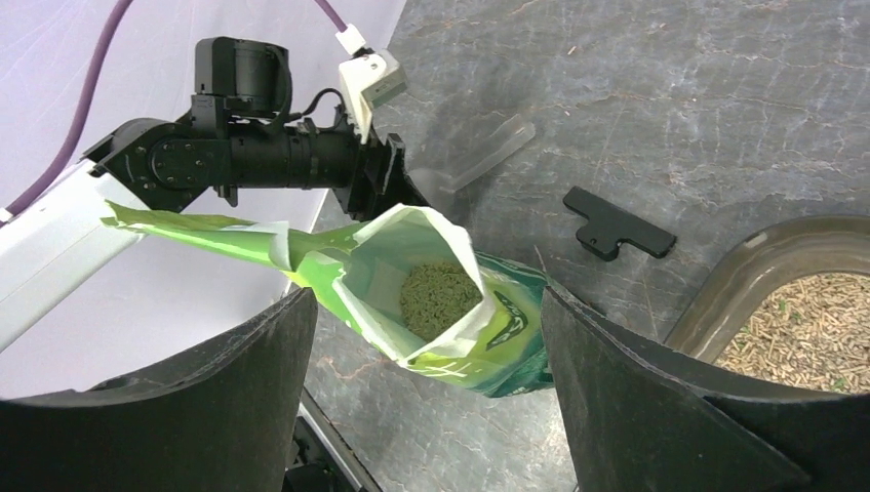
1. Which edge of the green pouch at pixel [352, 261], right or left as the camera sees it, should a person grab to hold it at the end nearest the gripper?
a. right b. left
a
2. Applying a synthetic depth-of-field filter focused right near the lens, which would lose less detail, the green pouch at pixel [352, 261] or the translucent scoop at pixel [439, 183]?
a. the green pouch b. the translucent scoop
a
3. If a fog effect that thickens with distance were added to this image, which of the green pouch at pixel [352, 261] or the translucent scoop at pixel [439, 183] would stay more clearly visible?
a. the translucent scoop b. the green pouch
b
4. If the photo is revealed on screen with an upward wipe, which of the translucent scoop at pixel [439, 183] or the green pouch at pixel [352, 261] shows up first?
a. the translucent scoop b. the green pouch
b
